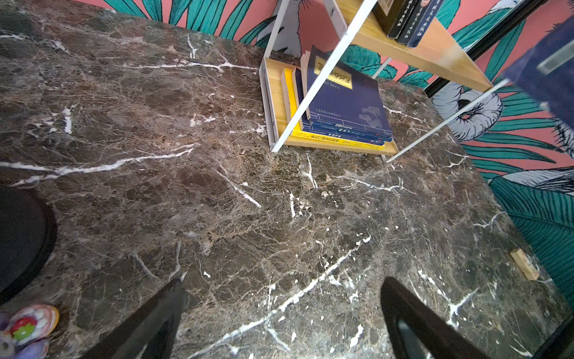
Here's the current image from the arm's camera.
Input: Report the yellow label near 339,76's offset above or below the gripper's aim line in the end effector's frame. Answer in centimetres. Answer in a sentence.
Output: For the arm to point straight at the yellow label near 339,76, its up/down shift in gripper coordinates is 6.9 cm up.
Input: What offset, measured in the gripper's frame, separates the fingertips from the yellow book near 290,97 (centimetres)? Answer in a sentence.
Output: Relative to the gripper's fingertips, the yellow book near 290,97 is positioned 2.1 cm to the right, 3.8 cm up and 32.3 cm forward.
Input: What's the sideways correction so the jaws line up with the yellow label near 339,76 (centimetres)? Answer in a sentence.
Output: For the fingers to line up with the yellow label near 339,76, the hand should shift 11.9 cm to the right.
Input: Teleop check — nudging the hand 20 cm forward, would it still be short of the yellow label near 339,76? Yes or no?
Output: yes
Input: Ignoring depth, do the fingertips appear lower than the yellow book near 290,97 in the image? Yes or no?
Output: Yes.
